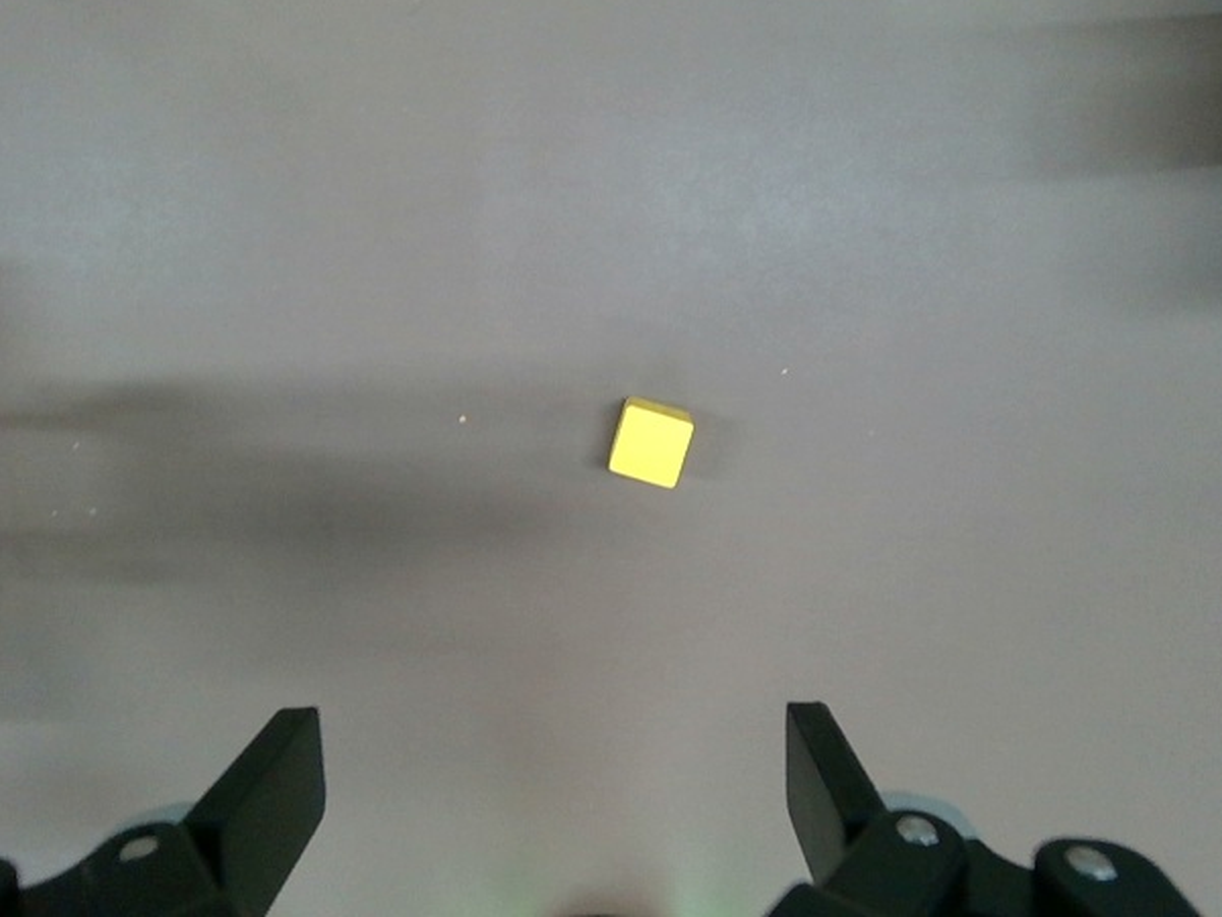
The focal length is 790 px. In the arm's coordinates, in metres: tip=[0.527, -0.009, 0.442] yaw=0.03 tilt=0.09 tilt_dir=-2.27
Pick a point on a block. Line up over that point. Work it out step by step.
Block: at (651, 442)
Going straight down, the gripper lands at: (621, 405)
Error right in the picture ~ 0.022 m
Error up in the picture ~ -0.019 m
Picture right, in the arm's axes = (cos(yaw), sin(yaw)) = (cos(0.03), sin(0.03)) = (1.000, 0.030)
Picture up, in the arm's axes = (-sin(yaw), cos(yaw)) = (-0.030, 1.000)
Move = error right * picture right + error up * picture up = 0.022 * (1.000, 0.030) + (-0.019) * (-0.030, 1.000) = (0.023, -0.018) m
New position = tip + move = (0.527, -0.009) + (0.023, -0.018) = (0.550, -0.027) m
Length of the move = sqrt(0.023**2 + (-0.018)**2) = 0.029 m
Already lined up (within 0.02 m)? 0.029 >= 0.02, so no
